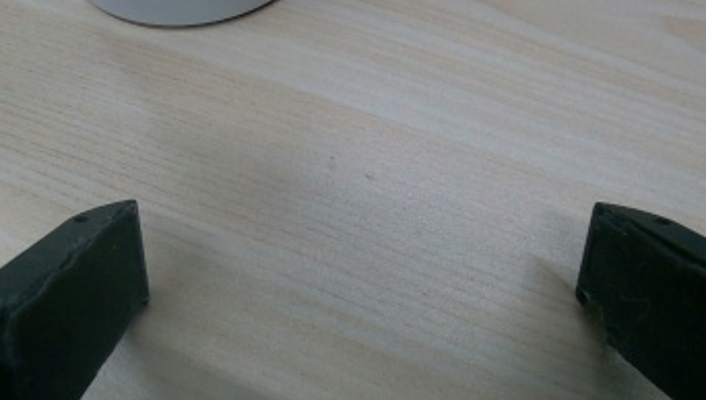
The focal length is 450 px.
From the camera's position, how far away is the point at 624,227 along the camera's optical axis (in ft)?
0.254

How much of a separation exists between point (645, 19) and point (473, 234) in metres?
0.094

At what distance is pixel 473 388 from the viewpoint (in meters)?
0.093

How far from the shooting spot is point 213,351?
9.3 cm

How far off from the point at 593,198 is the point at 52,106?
5.64 inches

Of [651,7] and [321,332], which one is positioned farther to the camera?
[651,7]

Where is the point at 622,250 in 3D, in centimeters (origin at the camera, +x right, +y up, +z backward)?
(4.5, -0.8, -7.8)

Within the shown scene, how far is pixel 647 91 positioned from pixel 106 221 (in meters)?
0.139

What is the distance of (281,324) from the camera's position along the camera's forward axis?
0.096 meters

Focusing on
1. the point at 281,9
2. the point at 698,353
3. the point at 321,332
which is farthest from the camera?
the point at 281,9

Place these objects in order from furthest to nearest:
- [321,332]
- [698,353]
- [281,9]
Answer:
[281,9] > [321,332] > [698,353]

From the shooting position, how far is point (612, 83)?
0.130 metres

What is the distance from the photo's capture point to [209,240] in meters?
0.103

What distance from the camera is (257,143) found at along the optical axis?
4.52 inches

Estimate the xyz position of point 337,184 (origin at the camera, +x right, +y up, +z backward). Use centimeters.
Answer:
(-0.4, 0.4, -11.1)

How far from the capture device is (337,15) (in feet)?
0.445

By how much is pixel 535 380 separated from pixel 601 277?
0.087 ft

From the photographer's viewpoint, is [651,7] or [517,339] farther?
[651,7]

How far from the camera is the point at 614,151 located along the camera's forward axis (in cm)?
12.0

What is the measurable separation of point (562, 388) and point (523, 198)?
0.140ft

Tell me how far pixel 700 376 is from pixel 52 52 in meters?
0.163

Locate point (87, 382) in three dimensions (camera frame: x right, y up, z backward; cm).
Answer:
(-4.0, -2.8, -6.6)

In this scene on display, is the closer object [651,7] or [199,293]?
[199,293]
